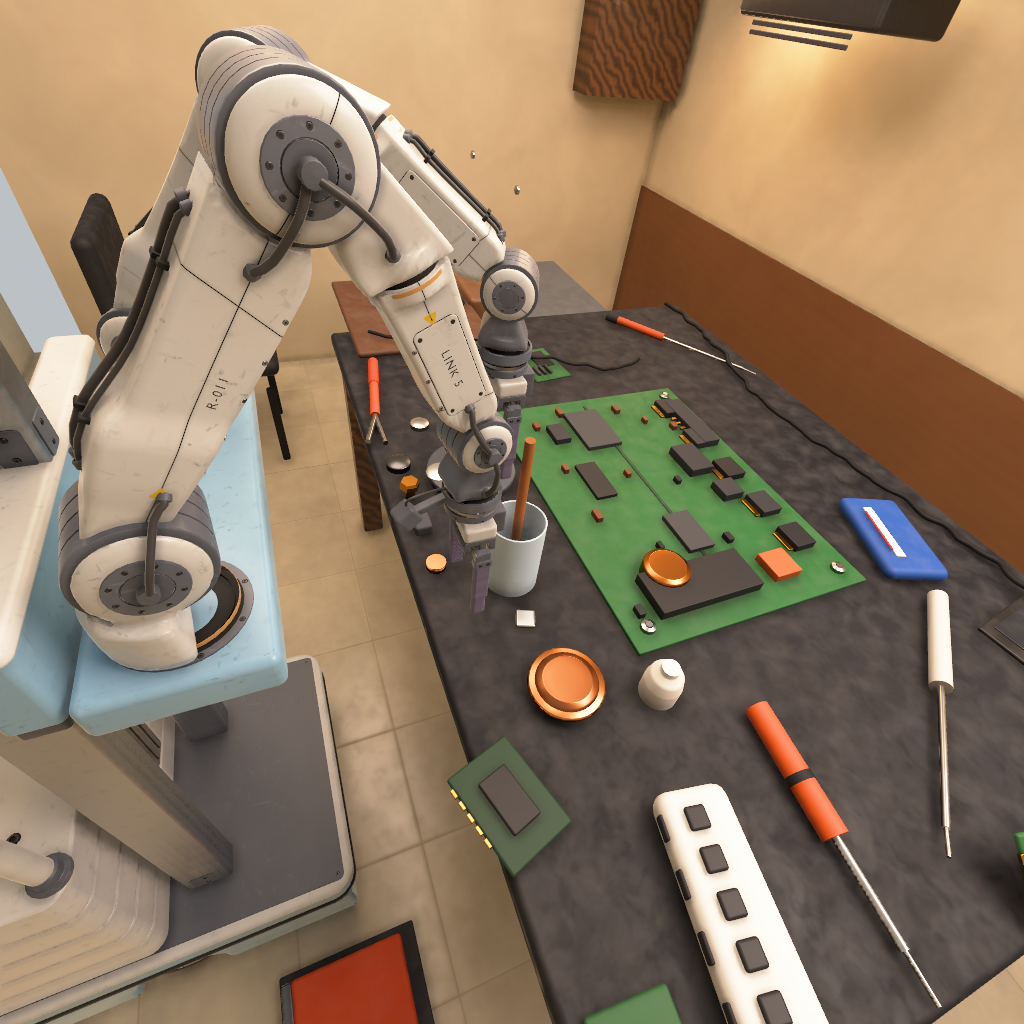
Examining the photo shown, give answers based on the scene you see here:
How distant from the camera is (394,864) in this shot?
1291 millimetres

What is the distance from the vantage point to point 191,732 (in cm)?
120.7

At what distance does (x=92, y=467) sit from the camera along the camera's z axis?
36.5cm

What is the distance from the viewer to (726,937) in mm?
592

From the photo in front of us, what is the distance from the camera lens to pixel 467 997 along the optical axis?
1.136m

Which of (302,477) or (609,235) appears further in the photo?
(609,235)

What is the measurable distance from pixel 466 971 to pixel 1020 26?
8.763 ft

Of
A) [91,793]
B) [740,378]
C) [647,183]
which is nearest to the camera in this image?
[91,793]

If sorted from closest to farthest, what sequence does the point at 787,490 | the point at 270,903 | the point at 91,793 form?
the point at 91,793
the point at 270,903
the point at 787,490

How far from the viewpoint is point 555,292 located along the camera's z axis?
7.399ft

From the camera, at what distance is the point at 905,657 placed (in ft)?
3.075

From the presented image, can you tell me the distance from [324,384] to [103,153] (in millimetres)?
1142

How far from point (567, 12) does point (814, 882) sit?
2992mm

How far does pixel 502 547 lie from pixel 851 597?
2.249 ft

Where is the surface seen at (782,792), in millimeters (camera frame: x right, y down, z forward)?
(377, 390, 753)

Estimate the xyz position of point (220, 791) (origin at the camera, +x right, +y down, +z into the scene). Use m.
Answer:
(-0.629, 0.603, 1.167)

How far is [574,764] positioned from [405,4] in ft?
8.736

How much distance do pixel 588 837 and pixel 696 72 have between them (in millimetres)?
3014

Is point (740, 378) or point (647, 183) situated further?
point (647, 183)

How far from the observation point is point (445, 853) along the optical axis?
1317mm

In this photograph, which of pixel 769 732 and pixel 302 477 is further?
pixel 302 477

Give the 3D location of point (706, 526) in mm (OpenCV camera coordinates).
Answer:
(399, 30, 1109)

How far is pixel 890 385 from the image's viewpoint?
187.5 cm
